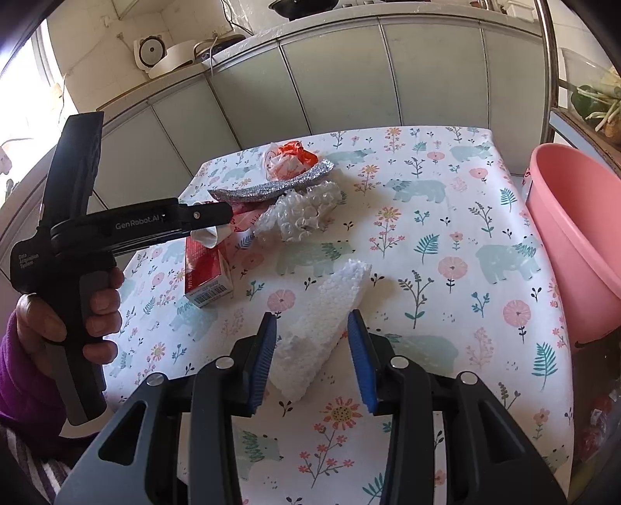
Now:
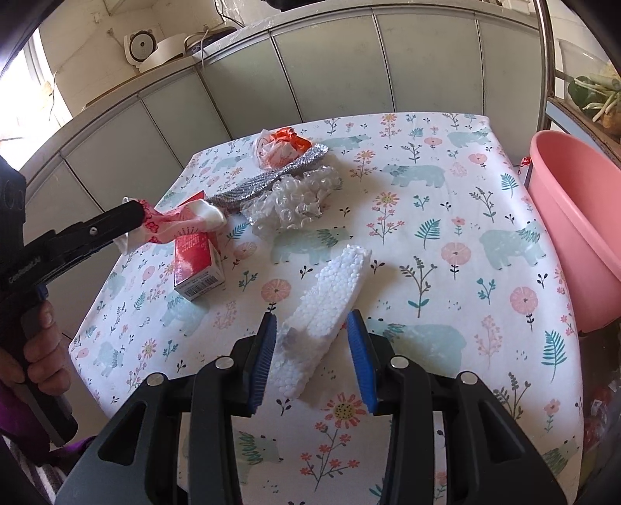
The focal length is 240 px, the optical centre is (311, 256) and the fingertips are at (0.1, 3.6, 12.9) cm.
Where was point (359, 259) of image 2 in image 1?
[360, 273]
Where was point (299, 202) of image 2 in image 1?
[298, 216]
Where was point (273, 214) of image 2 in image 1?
[276, 227]
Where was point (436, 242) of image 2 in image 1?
[434, 257]
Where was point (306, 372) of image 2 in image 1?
[307, 377]
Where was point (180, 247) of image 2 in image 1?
[191, 255]
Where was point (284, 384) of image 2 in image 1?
[286, 388]
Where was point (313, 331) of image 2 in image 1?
[314, 339]
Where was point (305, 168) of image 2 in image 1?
[310, 183]
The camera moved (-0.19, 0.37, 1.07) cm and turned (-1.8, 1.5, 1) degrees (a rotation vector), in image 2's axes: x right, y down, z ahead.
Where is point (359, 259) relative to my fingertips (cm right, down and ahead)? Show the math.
In image 1: (360, 273)
Lens distortion: small
With the camera's turn undone = (360, 273) rotated by (1.8, -1.5, -1) degrees = (354, 265)
Parallax in y = 265 - 259 = 6 px, too small to triangulate
Depth by eye ≈ 14.8 cm
Right of the camera = (x - centre x) × depth / focal length = (359 - 311) × 14.8 / 240 = 3.0 cm
Down from the camera = (y - centre y) × depth / focal length = (259 - 256) × 14.8 / 240 = 0.2 cm
From the fingertips = (right, down, depth) - fingertips = (3.0, 0.2, 14.8) - (0.1, 3.6, 12.9) = (2.9, -3.4, 1.9) cm
If I closed now, would that point be between the fingertips? no
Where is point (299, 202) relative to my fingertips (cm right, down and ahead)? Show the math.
In image 1: (298, 216)
Lens distortion: small
With the camera's turn undone = (298, 216) rotated by (1.8, -1.5, -1) degrees = (291, 208)
Parallax in x = 291 - 299 = -8 px, too small to triangulate
Depth by eye ≈ 18.2 cm
Right of the camera = (x - centre x) × depth / focal length = (299 - 311) × 18.2 / 240 = -0.9 cm
Down from the camera = (y - centre y) × depth / focal length = (202 - 256) × 18.2 / 240 = -4.1 cm
From the fingertips = (right, down, depth) - fingertips = (-0.9, -4.1, 18.2) - (0.1, 3.6, 12.9) = (-1.0, -7.7, 5.3) cm
If I closed now, would that point be between the fingertips? no
